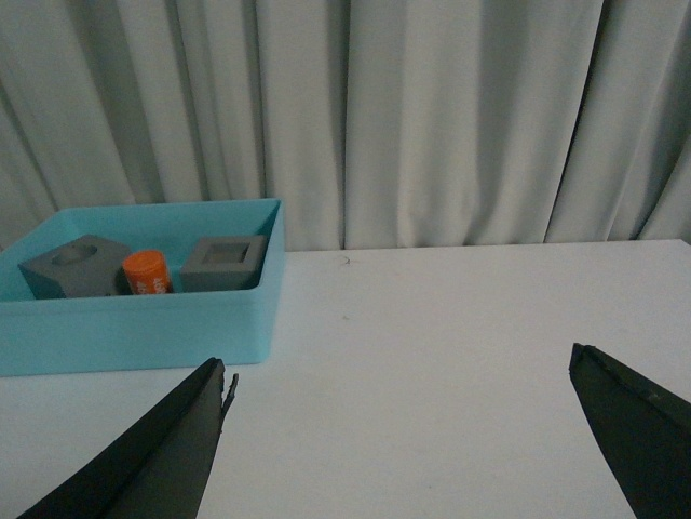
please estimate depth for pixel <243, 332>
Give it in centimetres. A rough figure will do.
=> Around 45cm.
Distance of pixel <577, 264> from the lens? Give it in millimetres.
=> Around 652mm.
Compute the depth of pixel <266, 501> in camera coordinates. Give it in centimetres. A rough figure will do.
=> Around 35cm.
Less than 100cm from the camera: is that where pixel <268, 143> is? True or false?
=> True.
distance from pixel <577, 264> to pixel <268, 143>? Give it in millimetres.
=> Around 493mm.
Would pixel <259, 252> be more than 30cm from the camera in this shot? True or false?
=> True.
